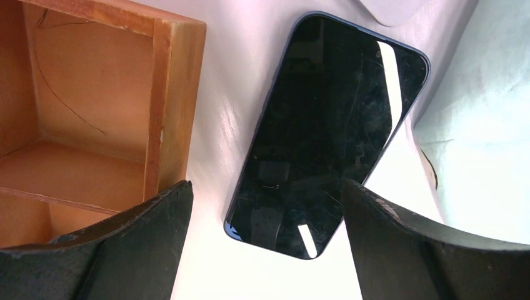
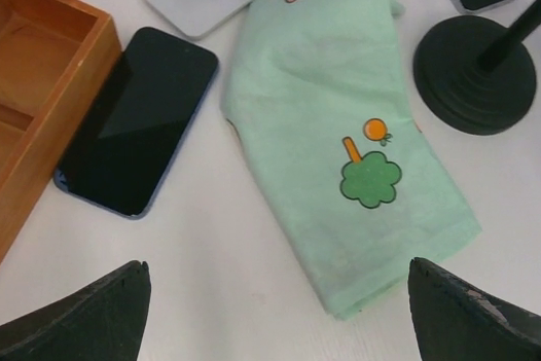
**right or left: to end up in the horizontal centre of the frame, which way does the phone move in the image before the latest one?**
left

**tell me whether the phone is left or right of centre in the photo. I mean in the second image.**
left

